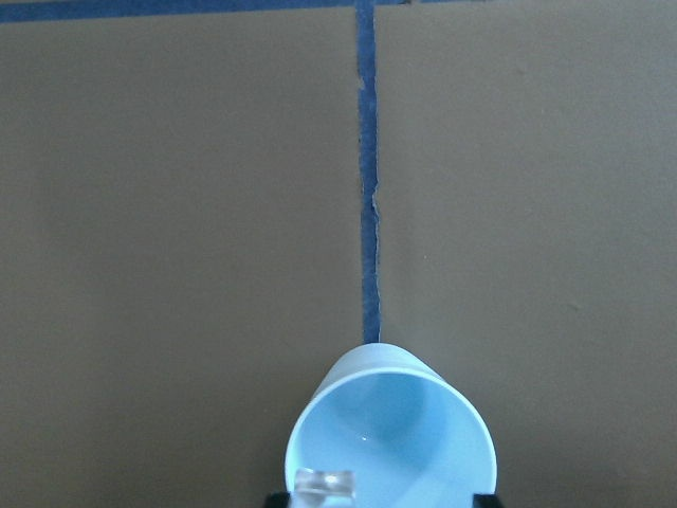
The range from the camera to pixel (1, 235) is 26.2cm.
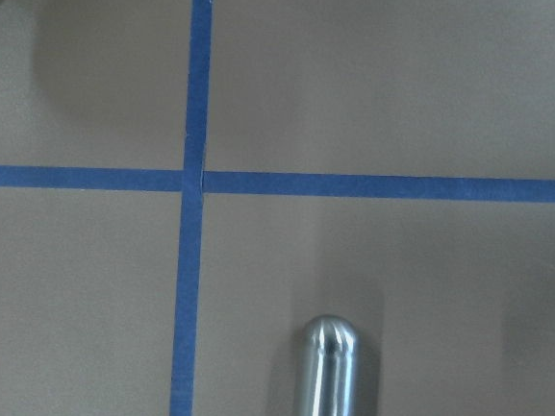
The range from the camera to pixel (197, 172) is 20.1cm.
